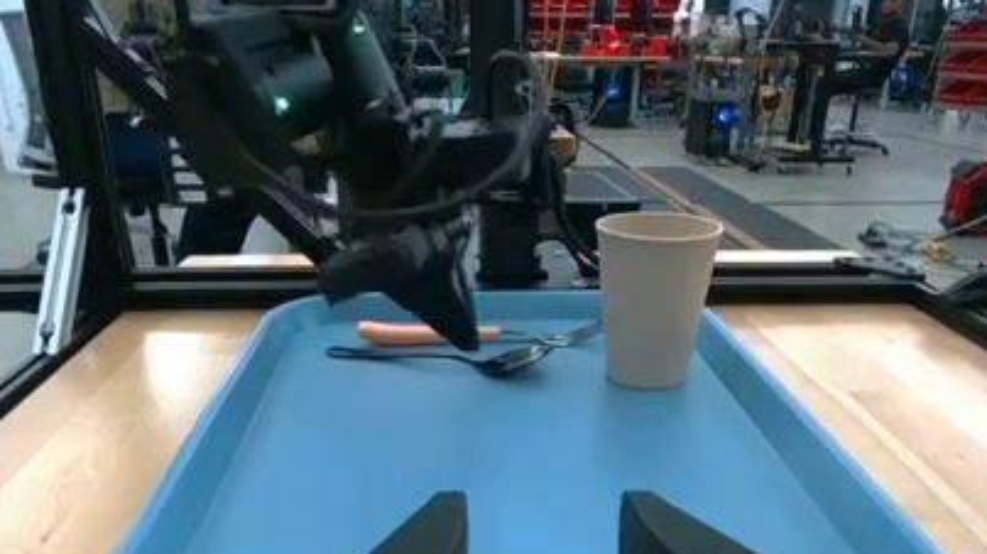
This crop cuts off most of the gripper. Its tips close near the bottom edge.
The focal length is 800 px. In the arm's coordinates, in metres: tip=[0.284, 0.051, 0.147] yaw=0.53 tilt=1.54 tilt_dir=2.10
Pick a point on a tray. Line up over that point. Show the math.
Tray: pixel (542, 498)
Spot straight below the gripper: below the image
Gap right in the image: about 0.026 m
Gap up in the image: about 0.268 m
Image right, in the arm's axes = (cos(yaw), sin(yaw)) = (cos(0.53), sin(0.53)) = (0.863, 0.506)
Image up, in the arm's axes = (-sin(yaw), cos(yaw)) = (-0.506, 0.863)
Move = gap right * image right + gap up * image up = 0.026 * (0.863, 0.506) + 0.268 * (-0.506, 0.863) = (-0.113, 0.244) m
New position = tip + move = (0.284, 0.051) + (-0.113, 0.244) = (0.171, 0.295) m
Distance to move = sqrt((-0.113)^2 + 0.244^2) = 0.269 m
Lined up before moving (within 0.02 m)? 0.269 >= 0.02, so no
